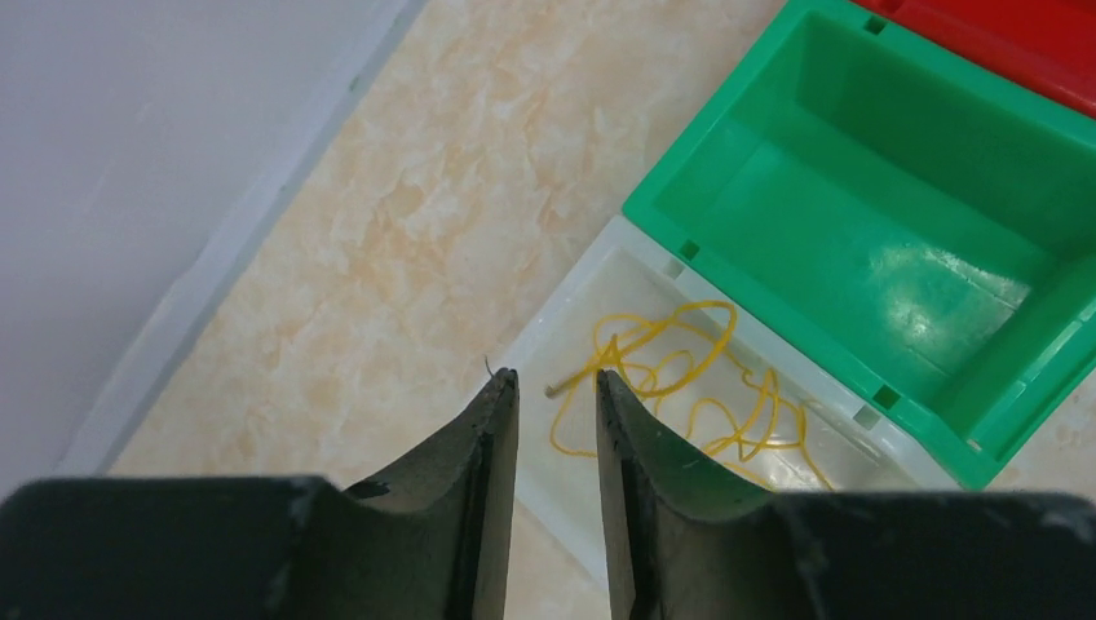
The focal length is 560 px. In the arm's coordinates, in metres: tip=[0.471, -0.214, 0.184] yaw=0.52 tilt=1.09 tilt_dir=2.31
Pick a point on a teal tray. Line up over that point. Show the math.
Teal tray: at (869, 190)
Going straight down, the gripper lands at: (672, 397)
Error right in the image ≈ 0.102 m
Error up in the image ≈ 0.102 m
Image right, in the arm's axes = (cos(yaw), sin(yaw)) = (cos(0.52), sin(0.52)) = (0.868, 0.497)
Image up, in the arm's axes = (-sin(yaw), cos(yaw)) = (-0.497, 0.868)
Move = error right × image right + error up × image up = 0.102 × (0.868, 0.497) + 0.102 × (-0.497, 0.868) = (0.038, 0.139) m
Goal = tip + move = (0.471, -0.214) + (0.038, 0.139) = (0.509, -0.075) m
Distance to move = √(0.038² + 0.139²) = 0.144 m
Lined up before the move (within 0.02 m)? 0.144 ≥ 0.02, so no
